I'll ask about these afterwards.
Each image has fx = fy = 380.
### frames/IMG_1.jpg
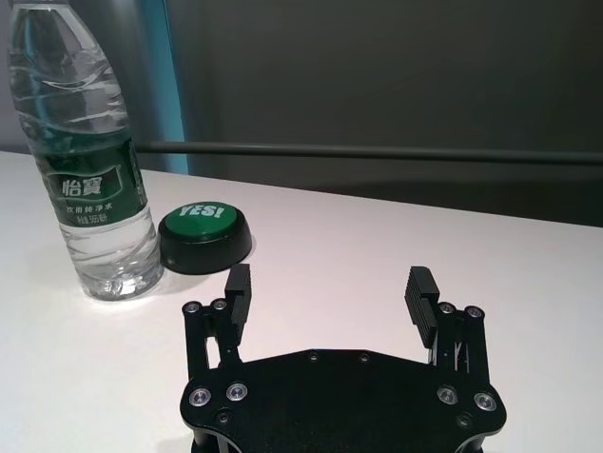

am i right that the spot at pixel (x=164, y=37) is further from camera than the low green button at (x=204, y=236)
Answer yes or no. Yes.
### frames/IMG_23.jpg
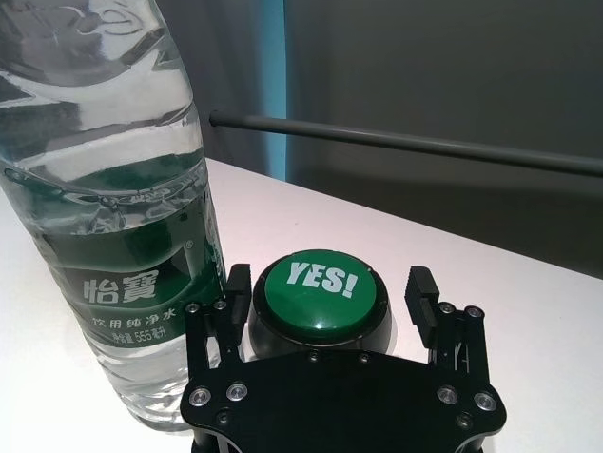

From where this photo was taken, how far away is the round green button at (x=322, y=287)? 8.1 inches.
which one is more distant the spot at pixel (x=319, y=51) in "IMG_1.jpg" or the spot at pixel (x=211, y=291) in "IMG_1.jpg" The spot at pixel (x=319, y=51) in "IMG_1.jpg".
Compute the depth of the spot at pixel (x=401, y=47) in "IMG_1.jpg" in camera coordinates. 31.1 inches.
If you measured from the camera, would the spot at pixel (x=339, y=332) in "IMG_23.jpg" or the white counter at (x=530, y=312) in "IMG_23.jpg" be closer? The spot at pixel (x=339, y=332) in "IMG_23.jpg".
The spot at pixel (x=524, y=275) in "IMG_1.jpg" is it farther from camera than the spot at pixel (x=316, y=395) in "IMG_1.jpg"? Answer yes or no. Yes.
